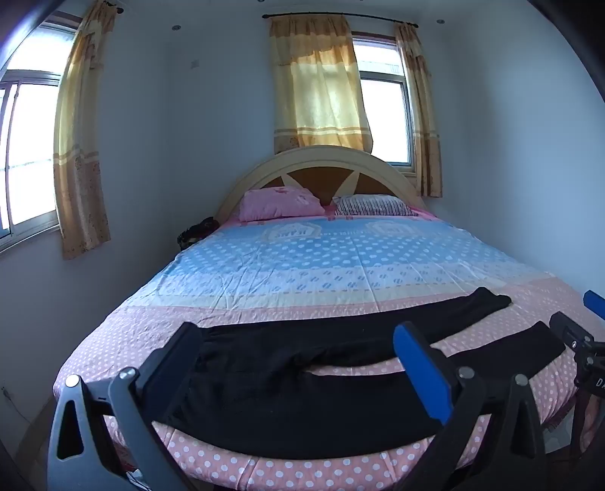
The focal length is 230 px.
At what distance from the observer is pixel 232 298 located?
2.087 ft

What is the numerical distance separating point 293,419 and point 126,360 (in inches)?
15.01

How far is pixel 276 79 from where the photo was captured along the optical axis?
1.578 metres

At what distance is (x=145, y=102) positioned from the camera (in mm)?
1355

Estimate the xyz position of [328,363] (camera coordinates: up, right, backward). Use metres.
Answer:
(-0.189, 0.058, -0.380)

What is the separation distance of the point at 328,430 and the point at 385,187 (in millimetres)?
1971

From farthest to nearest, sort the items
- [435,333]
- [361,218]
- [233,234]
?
[361,218] > [233,234] > [435,333]

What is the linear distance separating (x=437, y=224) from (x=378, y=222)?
1.368 feet

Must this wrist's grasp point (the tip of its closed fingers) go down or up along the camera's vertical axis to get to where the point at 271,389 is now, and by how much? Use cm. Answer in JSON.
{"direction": "down", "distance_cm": 17.9}

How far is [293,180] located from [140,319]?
5.462 ft

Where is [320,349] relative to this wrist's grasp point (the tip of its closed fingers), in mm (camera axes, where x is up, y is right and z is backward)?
(-133, 45, -270)

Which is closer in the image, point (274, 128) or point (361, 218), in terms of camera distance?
point (361, 218)

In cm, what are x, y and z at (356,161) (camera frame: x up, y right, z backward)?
(82.5, 51.6, -181.0)

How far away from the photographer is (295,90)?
1.625 metres

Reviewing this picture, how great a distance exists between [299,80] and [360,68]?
62.6 centimetres

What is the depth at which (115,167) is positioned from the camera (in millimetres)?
1186

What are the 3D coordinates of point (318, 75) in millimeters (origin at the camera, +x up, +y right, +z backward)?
(1613, 202, -1566)

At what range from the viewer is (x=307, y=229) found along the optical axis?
4.198 ft

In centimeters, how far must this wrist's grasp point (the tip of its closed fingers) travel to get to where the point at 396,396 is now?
28.2

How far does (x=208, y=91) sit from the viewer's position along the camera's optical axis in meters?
1.656

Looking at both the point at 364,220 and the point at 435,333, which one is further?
the point at 364,220

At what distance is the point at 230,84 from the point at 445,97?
2.081m

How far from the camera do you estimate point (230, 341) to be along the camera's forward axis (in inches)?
17.52

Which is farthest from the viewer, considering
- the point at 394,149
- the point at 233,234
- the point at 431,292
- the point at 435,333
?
the point at 394,149

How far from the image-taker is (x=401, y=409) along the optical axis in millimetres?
260

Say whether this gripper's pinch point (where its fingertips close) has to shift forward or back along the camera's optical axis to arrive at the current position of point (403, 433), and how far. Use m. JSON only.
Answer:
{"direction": "forward", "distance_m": 0.094}

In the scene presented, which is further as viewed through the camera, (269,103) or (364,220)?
(269,103)
